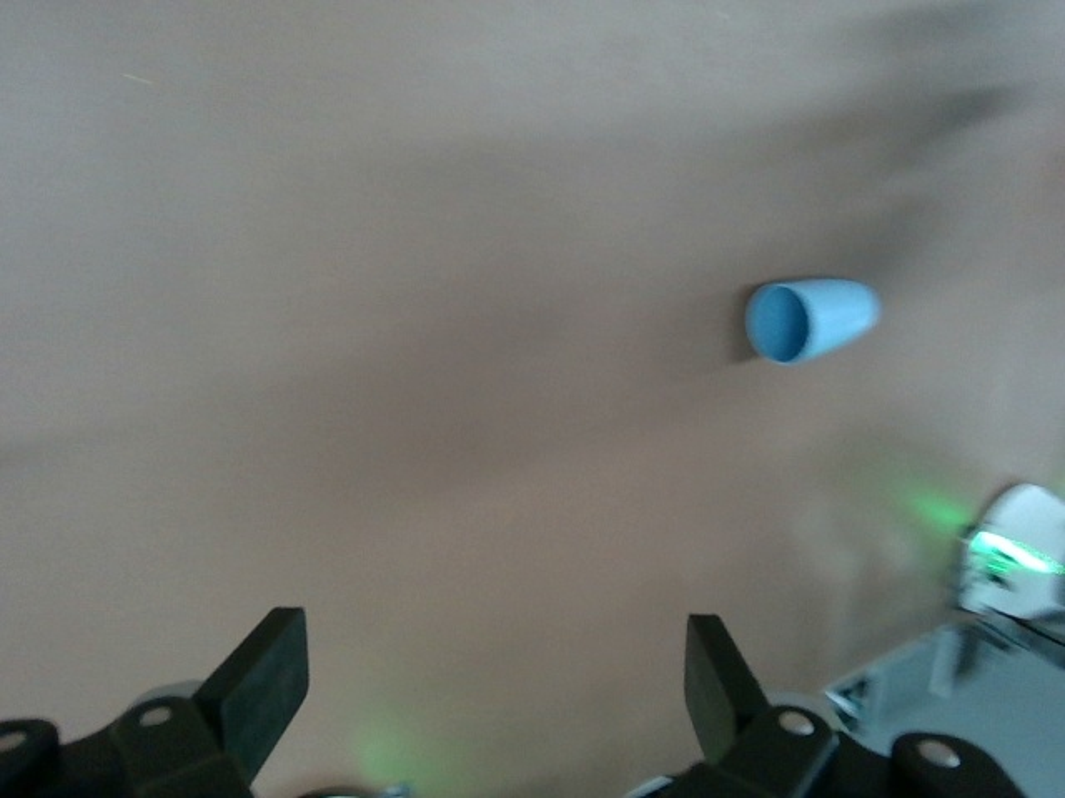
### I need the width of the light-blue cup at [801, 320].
7.7cm

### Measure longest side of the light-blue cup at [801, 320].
13.5cm

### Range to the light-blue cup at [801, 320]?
63.1cm

